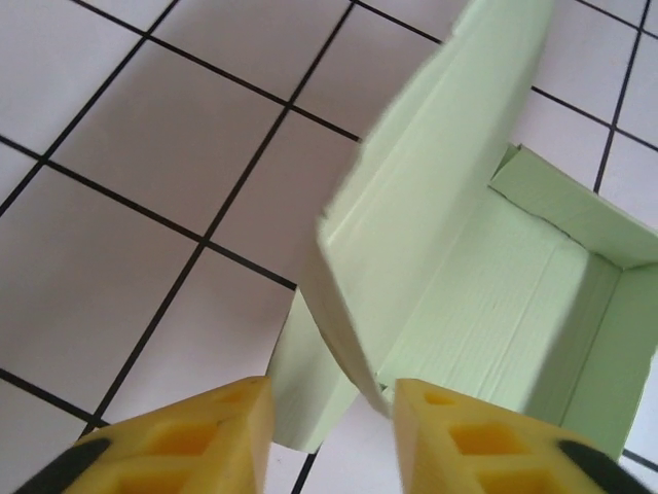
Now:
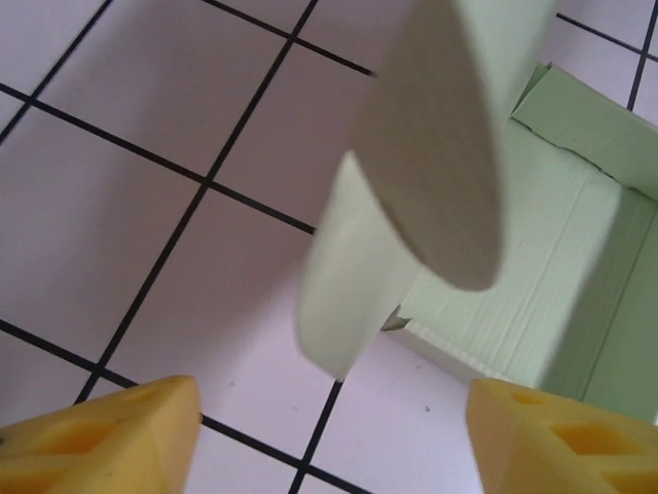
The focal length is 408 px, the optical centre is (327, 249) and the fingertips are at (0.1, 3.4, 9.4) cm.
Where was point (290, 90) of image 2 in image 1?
[285, 154]
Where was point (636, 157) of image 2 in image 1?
[600, 229]
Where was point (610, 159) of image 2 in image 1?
[577, 228]
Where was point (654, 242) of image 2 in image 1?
[617, 305]
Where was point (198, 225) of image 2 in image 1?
[195, 283]
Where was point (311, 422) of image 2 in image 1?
[288, 484]
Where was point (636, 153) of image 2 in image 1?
[600, 226]
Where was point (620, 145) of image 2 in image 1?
[585, 218]
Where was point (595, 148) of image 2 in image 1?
[564, 218]
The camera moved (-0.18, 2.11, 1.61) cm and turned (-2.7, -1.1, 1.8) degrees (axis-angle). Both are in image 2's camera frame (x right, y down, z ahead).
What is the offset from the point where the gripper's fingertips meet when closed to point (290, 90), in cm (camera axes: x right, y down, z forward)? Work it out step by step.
Same point in image 1: (285, 154)
Lens distortion: small
With the camera's turn undone = (285, 154) rotated by (2.7, 1.1, -1.8) degrees = (289, 135)
Shift in y = 135 − 90 = 45 px
Pixels from centre = 135 − 249 = -114 px
Depth = (focal length × move down − pixels from centre × move ahead) / shift = (408 × 2.11 − (-114) × 1.61) / 45 = (860.88 − (-183.54)) / 45 = 1044.42 / 45 = 23.2 cm
Right of the camera = (x − centre x) × depth / focal length = (290 − 327) × 23.2 / 408 = -2.1 cm
Down from the camera = (y − centre y) × depth / focal length = (90 − 249) × 23.2 / 408 = -9.0 cm
Offset = (right, down, depth) − fingertips = (-2.1, -9.0, 23.2) − (0.1, 3.4, 9.4) = (-2.2, -12.4, 13.8) cm
Between the fingers? no
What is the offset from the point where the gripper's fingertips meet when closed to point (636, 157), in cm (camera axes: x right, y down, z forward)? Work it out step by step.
Same point in image 1: (600, 229)
Lens distortion: small
With the camera's turn undone = (600, 229) rotated by (2.7, 1.1, -1.8) degrees = (612, 200)
Shift in y = 200 − 157 = 43 px
Pixels from centre = 200 − 249 = -49 px
Depth = (focal length × move down − pixels from centre × move ahead) / shift = (408 × 2.11 − (-49) × 1.61) / 43 = (860.88 − (-78.89)) / 43 = 939.77 / 43 = 21.9 cm
Right of the camera ≈ 16.9 cm
Down from the camera ≈ -5.0 cm
Offset = (right, down, depth) − fingertips = (16.9, -5.0, 21.9) − (0.1, 3.4, 9.4) = (16.8, -8.4, 12.5) cm
Between the fingers? no
